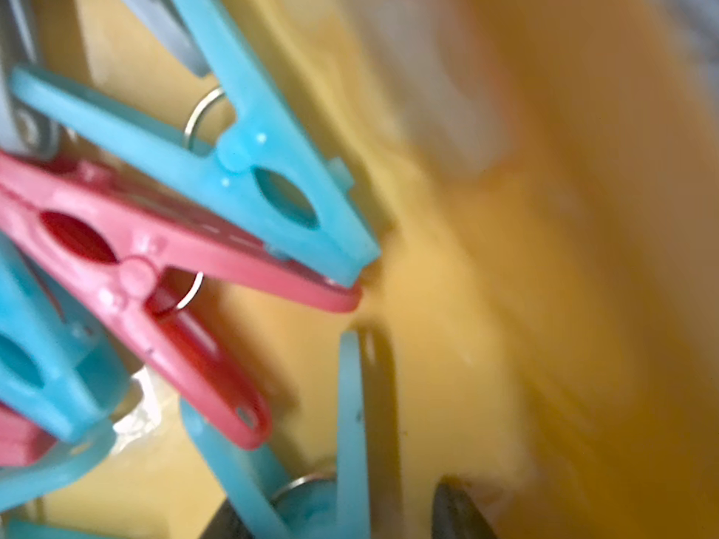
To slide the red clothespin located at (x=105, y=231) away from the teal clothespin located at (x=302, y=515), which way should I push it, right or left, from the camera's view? Left
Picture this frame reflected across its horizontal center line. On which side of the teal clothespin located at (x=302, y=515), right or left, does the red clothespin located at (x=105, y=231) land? Left
